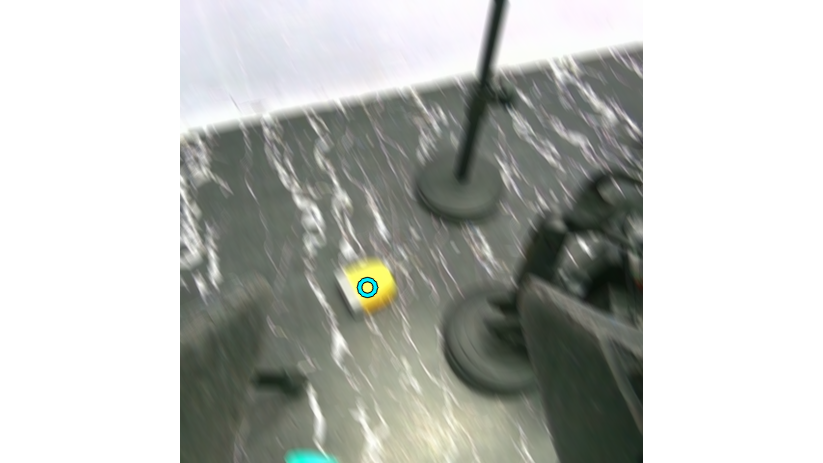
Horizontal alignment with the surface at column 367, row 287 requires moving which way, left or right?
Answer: left
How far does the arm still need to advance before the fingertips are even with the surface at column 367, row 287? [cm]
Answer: about 14.7 cm
